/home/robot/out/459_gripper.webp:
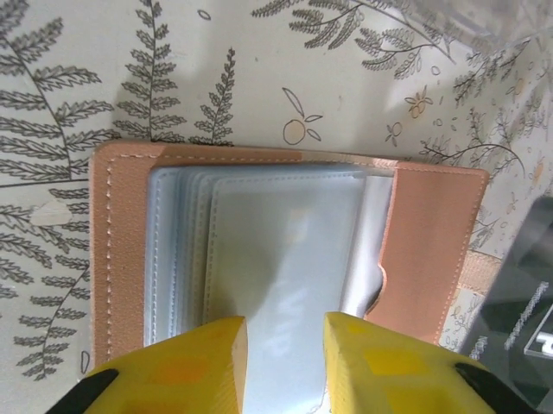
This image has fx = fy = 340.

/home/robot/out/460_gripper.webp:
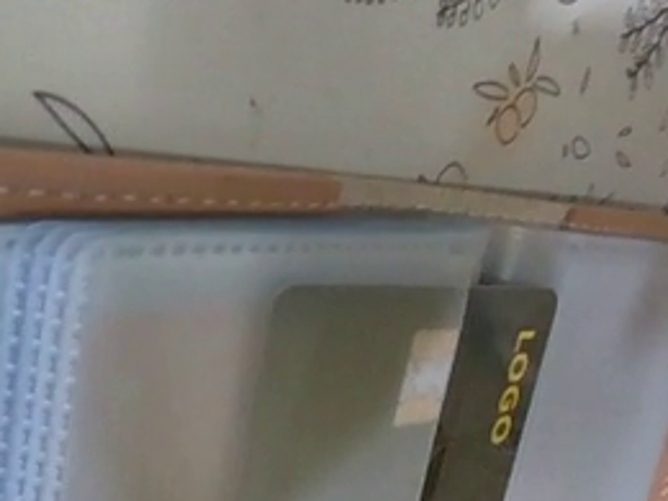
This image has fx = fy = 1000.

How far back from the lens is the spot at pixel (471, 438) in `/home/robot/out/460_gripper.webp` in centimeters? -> 12.3 centimeters, roughly.
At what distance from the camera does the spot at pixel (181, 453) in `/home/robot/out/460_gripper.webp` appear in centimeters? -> Close to 8.7 centimeters.
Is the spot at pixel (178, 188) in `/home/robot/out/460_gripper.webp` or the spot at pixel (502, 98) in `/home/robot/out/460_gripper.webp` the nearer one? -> The spot at pixel (178, 188) in `/home/robot/out/460_gripper.webp` sits closer.
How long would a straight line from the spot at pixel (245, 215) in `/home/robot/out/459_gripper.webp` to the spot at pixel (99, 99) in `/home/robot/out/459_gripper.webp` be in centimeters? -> Estimated: 4.2 centimeters.
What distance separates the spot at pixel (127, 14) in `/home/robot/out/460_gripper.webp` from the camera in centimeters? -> Close to 8.6 centimeters.
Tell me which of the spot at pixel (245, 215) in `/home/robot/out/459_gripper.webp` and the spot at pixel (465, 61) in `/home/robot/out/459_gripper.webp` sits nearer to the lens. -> The spot at pixel (245, 215) in `/home/robot/out/459_gripper.webp` sits closer.
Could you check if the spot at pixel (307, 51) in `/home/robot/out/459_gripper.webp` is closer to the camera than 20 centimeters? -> yes
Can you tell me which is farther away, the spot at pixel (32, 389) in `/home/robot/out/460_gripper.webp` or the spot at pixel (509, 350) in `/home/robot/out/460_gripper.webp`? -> The spot at pixel (509, 350) in `/home/robot/out/460_gripper.webp` is deeper.
